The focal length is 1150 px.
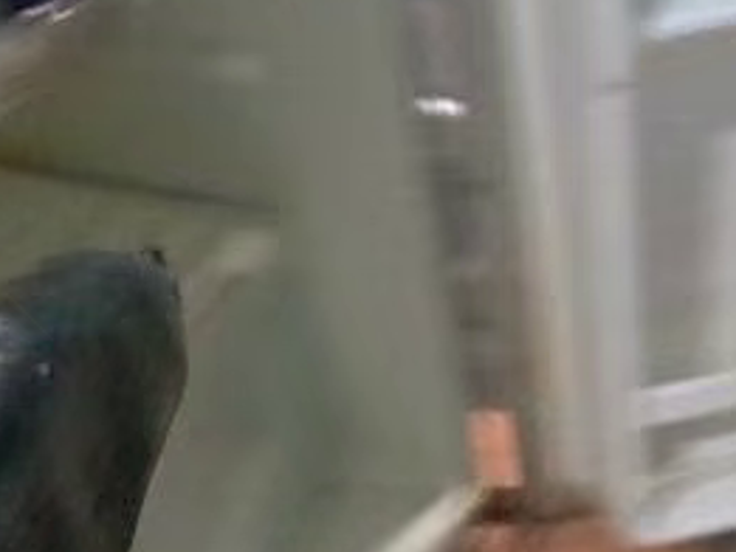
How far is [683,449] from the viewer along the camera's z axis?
2.254 ft

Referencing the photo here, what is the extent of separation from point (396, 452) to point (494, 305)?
0.591 feet

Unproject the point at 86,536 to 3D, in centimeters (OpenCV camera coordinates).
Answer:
(-2.0, 1.8, 8.2)

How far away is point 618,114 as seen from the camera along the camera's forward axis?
0.52 meters

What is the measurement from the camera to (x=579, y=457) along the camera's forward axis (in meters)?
0.66

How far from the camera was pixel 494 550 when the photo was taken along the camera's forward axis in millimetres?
844

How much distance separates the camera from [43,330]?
0.08m

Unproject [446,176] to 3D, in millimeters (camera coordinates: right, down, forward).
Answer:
(43, -54, 614)

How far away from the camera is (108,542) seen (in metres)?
0.09

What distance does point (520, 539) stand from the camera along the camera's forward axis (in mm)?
847

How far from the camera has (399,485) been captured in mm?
817

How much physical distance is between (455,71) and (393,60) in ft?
0.12

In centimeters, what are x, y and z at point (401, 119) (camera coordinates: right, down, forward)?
(1.8, -8.2, 60.0)

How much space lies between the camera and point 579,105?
20.31 inches

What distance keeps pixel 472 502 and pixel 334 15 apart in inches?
14.83

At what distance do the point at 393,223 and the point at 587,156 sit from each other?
0.15 m
